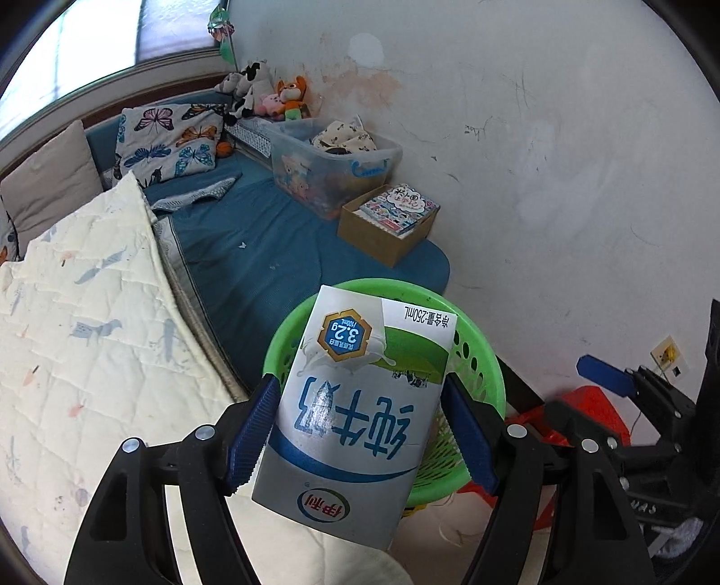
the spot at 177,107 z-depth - 88.4 cm
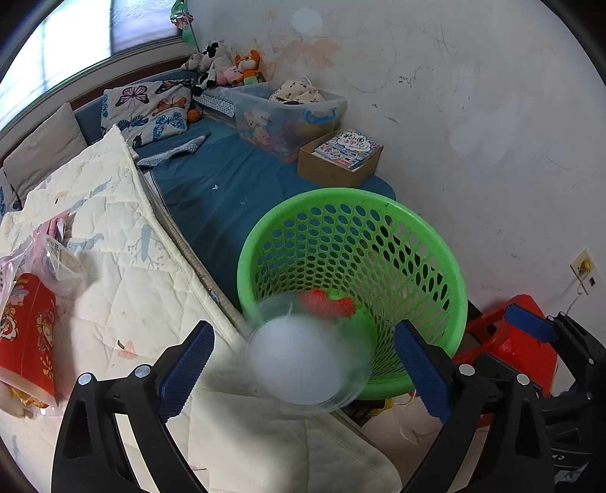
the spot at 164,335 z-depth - 14.3 cm
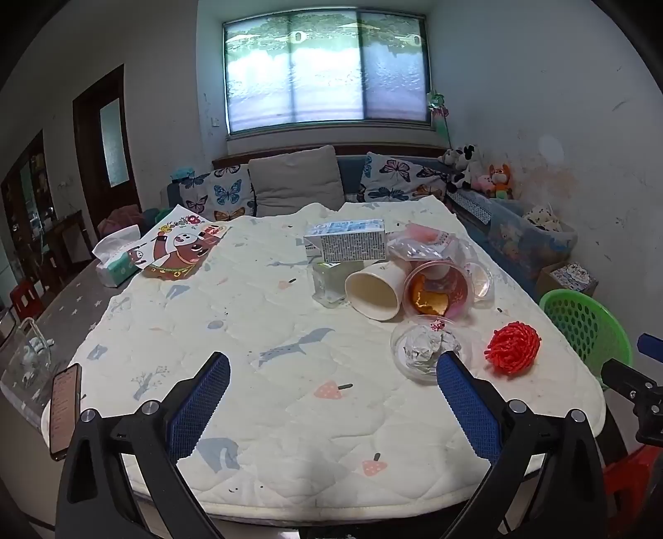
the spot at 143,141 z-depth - 148.0 cm
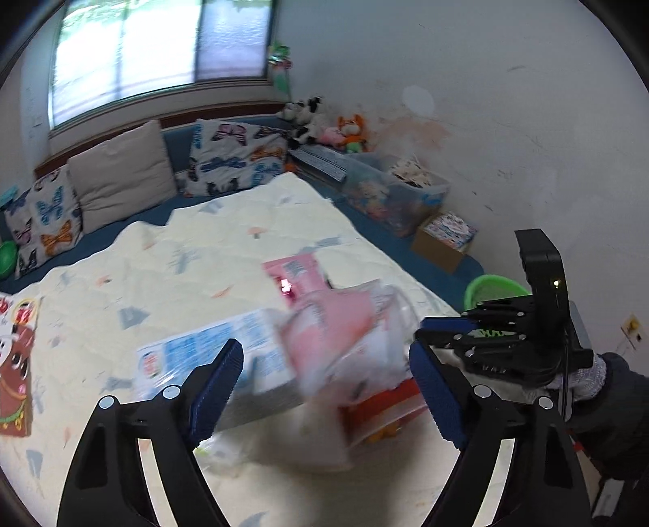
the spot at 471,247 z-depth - 99.8 cm
